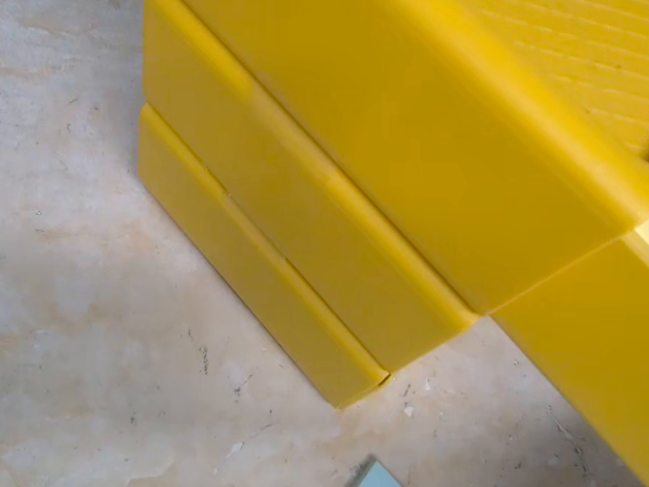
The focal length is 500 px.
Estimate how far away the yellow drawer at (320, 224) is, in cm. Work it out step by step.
Physical size ~ 19.0 cm
Edge pixels: (145, 36), (434, 346)
Size in the image = sqrt((434 - 145)**2 + (346 - 36)**2) = 424 px
Depth = focal length * physical size / size in the image = 500 * 19.0 / 424 = 22.4 cm
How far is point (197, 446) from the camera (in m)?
0.293
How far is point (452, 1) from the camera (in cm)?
14.3
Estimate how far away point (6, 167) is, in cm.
33.6
